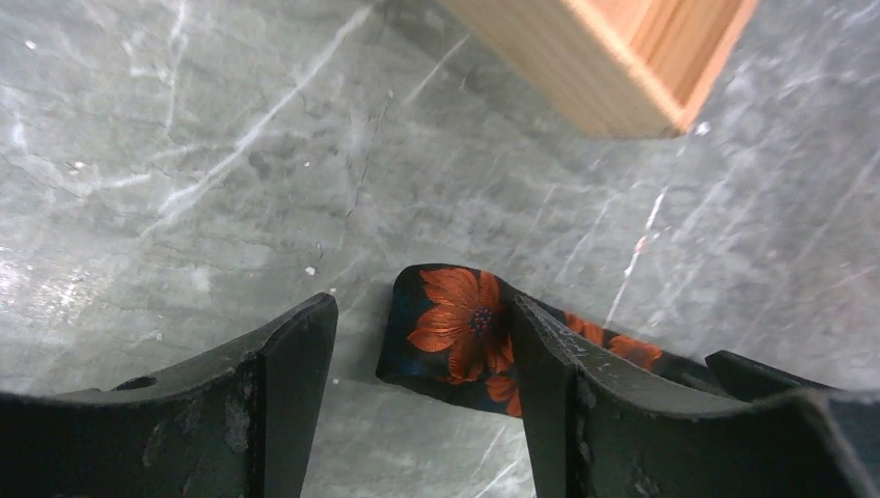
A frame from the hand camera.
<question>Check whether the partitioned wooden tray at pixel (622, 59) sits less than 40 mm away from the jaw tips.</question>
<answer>No</answer>
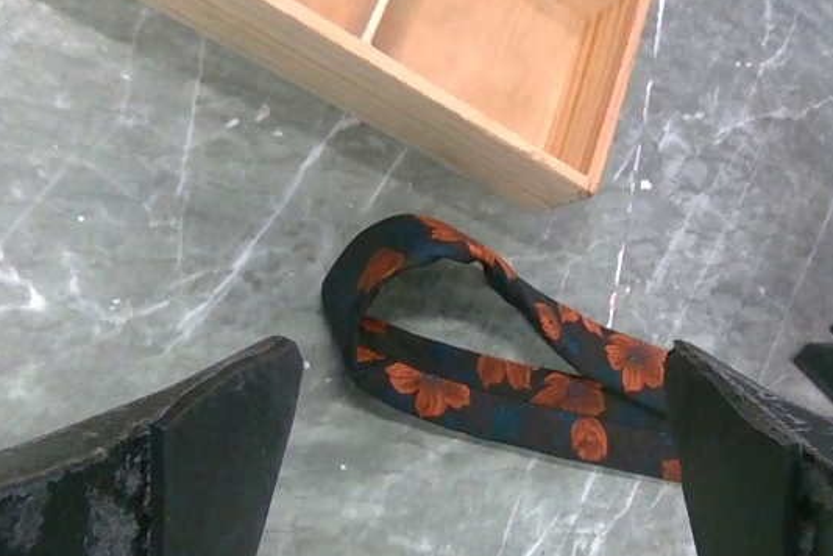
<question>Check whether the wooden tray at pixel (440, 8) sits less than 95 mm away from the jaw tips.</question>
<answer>No</answer>
